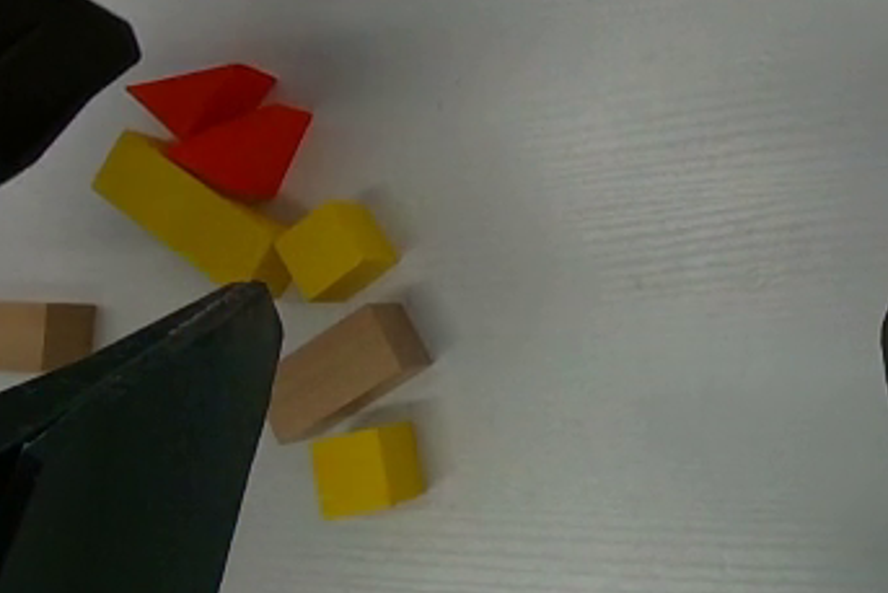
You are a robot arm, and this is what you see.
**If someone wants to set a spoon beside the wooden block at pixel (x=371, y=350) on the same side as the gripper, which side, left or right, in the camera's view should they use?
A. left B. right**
B

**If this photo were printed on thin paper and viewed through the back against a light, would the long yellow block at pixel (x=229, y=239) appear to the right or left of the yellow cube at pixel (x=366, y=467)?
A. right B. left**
A

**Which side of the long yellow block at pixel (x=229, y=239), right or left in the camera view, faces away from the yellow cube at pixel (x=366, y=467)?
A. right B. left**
B

